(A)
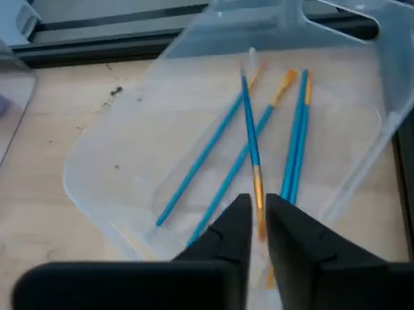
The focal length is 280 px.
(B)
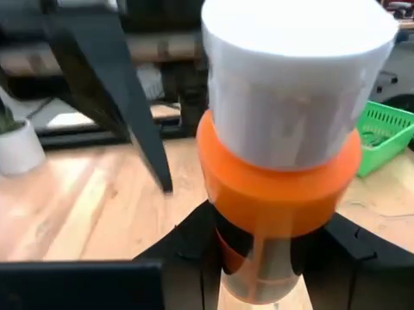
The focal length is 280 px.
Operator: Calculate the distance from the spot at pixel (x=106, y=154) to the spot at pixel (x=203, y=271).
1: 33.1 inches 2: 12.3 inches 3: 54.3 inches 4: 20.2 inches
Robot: 4
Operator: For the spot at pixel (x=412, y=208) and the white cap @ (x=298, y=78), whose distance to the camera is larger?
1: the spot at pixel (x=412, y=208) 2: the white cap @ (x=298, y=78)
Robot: 1
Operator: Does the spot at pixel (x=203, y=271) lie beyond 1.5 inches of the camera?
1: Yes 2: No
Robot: 1
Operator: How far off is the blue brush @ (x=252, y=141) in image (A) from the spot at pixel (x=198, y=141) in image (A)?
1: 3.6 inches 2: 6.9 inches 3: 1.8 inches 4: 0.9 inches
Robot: 3
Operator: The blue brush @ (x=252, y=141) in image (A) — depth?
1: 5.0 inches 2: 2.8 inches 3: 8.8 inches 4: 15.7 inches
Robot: 3
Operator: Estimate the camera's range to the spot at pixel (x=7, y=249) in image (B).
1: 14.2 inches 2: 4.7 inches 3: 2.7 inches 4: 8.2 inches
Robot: 1
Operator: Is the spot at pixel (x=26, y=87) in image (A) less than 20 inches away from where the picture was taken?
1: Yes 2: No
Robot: 1
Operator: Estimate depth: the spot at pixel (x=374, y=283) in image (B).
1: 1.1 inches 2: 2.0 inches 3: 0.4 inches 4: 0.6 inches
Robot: 2
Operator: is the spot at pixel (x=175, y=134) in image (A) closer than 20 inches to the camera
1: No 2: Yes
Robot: 2
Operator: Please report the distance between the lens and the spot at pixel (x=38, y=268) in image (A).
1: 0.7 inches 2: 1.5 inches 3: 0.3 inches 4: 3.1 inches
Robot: 2
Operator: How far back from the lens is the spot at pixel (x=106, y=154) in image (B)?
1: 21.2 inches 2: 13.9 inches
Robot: 1
